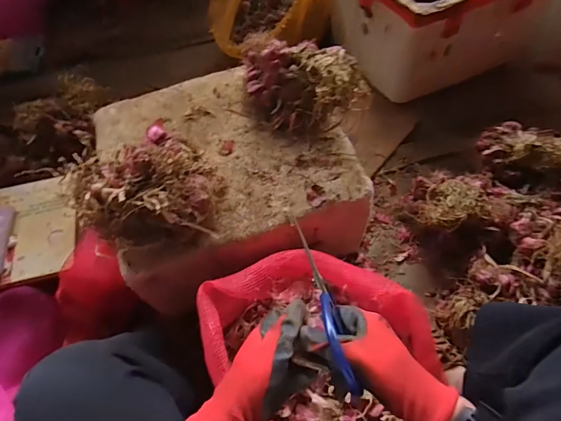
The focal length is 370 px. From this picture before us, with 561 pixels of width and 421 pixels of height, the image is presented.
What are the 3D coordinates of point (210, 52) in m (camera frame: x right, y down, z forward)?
(-0.250, -0.568, 1.309)

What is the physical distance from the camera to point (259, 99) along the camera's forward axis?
680 millimetres

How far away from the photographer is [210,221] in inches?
23.54

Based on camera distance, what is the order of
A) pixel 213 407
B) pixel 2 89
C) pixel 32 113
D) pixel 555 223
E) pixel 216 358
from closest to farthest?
pixel 213 407 → pixel 216 358 → pixel 555 223 → pixel 32 113 → pixel 2 89

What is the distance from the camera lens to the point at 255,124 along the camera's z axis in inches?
27.92

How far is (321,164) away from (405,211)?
391 millimetres

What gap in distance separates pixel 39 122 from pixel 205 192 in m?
0.754

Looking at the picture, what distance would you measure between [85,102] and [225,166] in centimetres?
61.5

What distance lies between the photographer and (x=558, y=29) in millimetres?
1236

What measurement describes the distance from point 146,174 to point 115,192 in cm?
5.0

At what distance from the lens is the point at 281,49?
646 millimetres

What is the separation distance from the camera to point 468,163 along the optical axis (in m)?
0.969

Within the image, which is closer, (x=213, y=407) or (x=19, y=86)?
(x=213, y=407)

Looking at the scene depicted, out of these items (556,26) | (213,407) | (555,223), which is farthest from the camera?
(556,26)

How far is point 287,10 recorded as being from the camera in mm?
1239

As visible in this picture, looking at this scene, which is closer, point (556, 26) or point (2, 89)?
point (556, 26)

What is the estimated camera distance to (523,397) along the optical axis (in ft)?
1.210

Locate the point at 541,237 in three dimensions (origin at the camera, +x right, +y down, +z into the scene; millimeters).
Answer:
(547, 56, 764)

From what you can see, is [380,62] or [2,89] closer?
[380,62]

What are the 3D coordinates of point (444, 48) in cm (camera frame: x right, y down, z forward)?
(44.7, -44.0, 99.4)

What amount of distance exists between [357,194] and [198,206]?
27.4 cm

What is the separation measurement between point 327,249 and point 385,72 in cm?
63.7

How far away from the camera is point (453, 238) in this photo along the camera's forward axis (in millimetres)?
876
